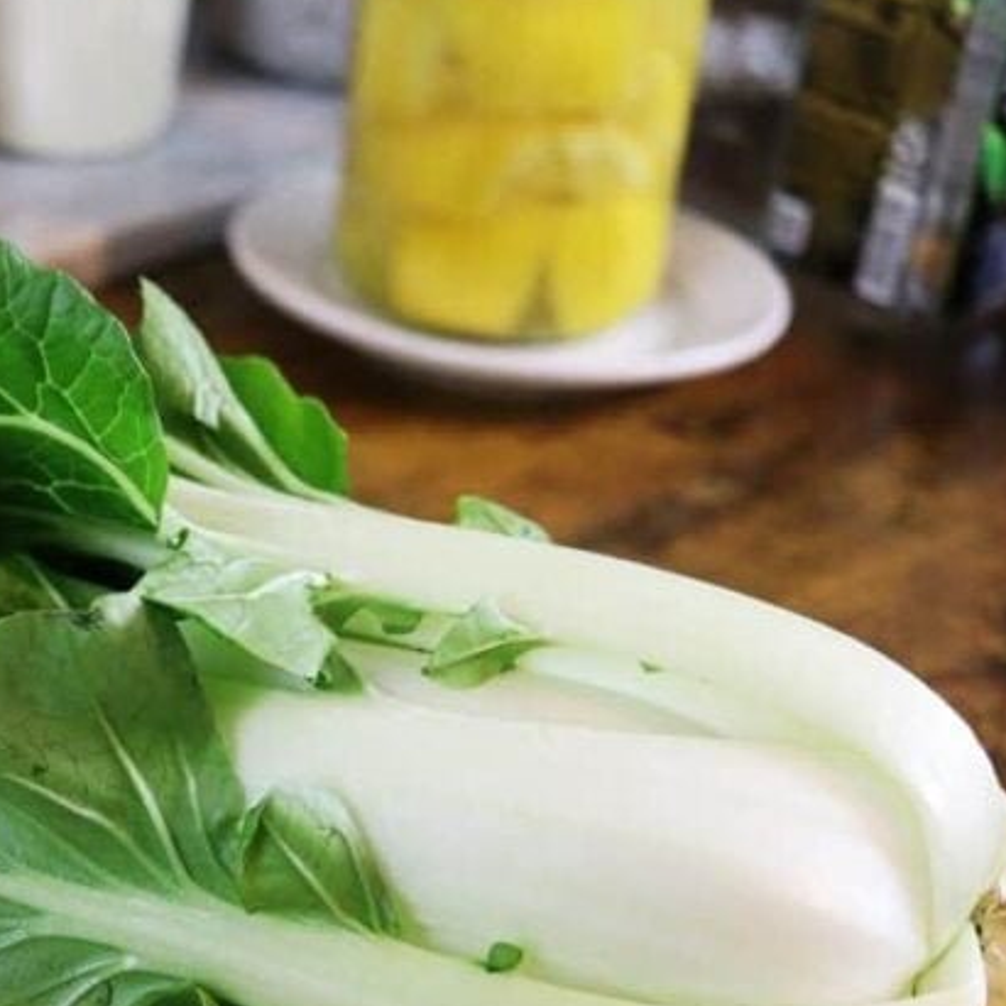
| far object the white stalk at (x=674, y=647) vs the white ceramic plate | The white ceramic plate |
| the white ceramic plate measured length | 5.7 in |
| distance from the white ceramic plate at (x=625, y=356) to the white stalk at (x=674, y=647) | 11.4 in |
